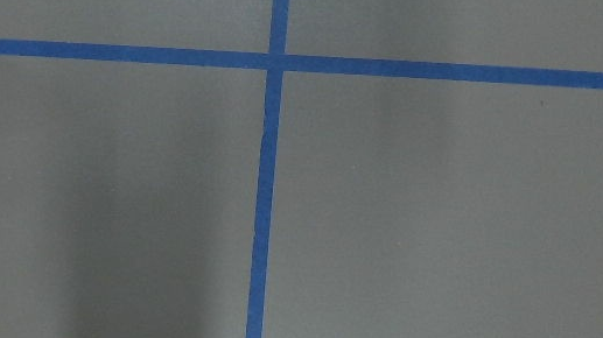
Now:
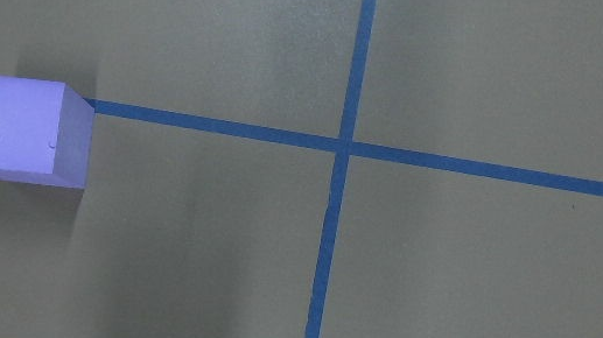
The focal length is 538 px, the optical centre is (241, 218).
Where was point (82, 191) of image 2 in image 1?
out of view
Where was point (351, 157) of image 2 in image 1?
[285, 73]
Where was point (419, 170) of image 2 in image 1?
[363, 80]
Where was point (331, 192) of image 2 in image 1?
[266, 116]
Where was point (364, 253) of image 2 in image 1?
[308, 181]
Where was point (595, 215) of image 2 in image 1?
[567, 110]
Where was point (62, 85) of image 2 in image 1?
out of view
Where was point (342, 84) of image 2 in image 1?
out of view
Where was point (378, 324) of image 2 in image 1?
[330, 258]
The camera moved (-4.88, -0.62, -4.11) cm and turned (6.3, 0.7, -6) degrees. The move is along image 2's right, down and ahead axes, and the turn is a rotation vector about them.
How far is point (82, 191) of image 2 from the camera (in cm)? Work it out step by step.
In image 1: out of view, so can't triangulate
Depth: about 39.4 cm
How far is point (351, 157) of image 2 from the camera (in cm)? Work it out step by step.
In image 1: (285, 73)
Lens distortion: small
With the camera's turn undone = (285, 73) rotated by (-6.3, -0.7, 6) degrees = (289, 140)
Shift in x = 289 - 351 = -62 px
Pixels from centre = 289 - 241 = 48 px
Depth = (focal length * move right - pixels from centre * move ahead) / shift = (538 * (-4.88) - 48 * (-4.11)) / (-62) = (-2625.44 - (-197.28)) / (-62) = -2428.16 / (-62) = 39.2 cm
